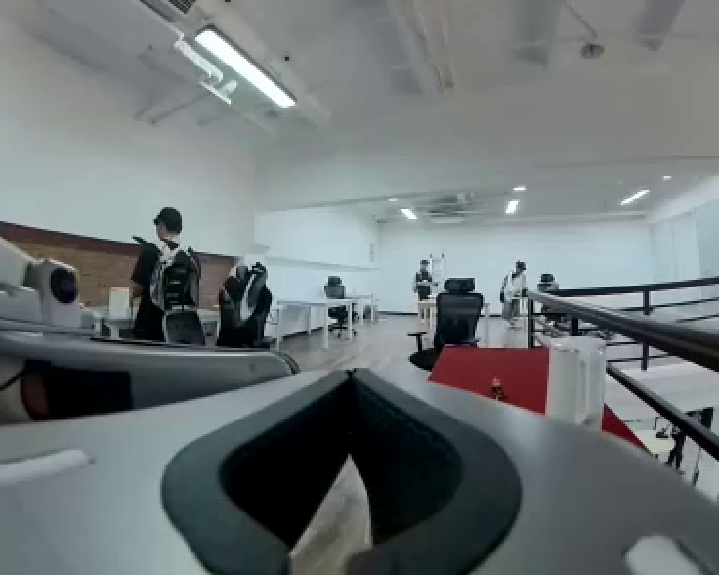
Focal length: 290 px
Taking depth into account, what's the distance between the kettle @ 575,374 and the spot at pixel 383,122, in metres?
Approx. 3.187 m.

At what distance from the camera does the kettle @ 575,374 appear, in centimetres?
Approx. 54.5 cm.

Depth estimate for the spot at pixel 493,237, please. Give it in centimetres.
Approx. 556.4 cm.

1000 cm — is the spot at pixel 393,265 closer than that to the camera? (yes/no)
Yes.

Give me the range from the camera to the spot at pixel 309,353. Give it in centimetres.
Approx. 406.3 cm.

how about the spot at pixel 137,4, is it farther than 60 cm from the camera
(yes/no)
Yes.

